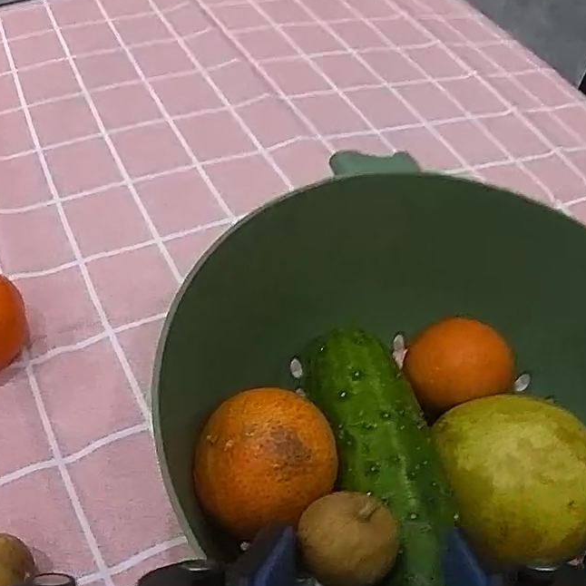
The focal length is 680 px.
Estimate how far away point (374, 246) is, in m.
0.250
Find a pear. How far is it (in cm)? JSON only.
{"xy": [516, 480], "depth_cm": 20.4}
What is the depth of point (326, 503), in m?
0.155
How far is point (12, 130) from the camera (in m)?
0.322
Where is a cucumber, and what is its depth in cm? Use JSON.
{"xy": [385, 460], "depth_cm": 19.5}
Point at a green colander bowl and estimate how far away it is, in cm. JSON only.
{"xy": [548, 278], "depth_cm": 26.2}
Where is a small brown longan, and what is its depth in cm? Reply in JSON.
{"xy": [349, 542], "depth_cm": 14.9}
